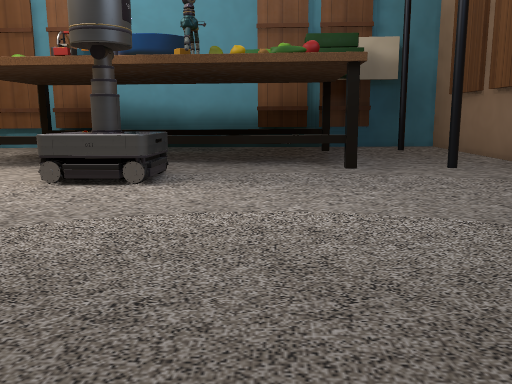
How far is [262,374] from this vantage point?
2.062 feet

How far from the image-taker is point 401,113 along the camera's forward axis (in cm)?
471.4

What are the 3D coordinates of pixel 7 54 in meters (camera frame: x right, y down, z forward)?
(-3.064, -1.696, 5.370)

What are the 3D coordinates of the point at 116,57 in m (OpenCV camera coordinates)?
(-0.970, -0.935, 3.027)

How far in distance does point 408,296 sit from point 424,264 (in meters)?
0.224

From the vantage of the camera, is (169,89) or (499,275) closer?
(499,275)

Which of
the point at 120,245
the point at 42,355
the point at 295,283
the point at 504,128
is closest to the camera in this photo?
the point at 42,355

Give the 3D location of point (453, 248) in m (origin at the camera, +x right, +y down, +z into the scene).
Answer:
(0.554, 0.158, 1.221)

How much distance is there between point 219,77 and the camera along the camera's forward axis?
4.098m

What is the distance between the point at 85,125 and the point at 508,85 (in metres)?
4.614

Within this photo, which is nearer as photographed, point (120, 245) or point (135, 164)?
point (120, 245)

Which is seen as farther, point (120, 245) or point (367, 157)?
point (367, 157)

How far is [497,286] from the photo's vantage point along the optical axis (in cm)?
94.7

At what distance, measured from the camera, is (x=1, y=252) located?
1213mm

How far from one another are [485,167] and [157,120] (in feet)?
12.453

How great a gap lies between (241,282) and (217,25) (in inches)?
190.32

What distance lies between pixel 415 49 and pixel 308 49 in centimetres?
261.8

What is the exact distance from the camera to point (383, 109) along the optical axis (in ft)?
17.469

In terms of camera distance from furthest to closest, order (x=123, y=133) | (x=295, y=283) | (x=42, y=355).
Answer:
1. (x=123, y=133)
2. (x=295, y=283)
3. (x=42, y=355)

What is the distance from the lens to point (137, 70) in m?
3.452

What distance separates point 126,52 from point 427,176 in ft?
7.693

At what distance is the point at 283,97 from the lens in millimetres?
5292

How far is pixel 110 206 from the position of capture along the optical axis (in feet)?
6.027
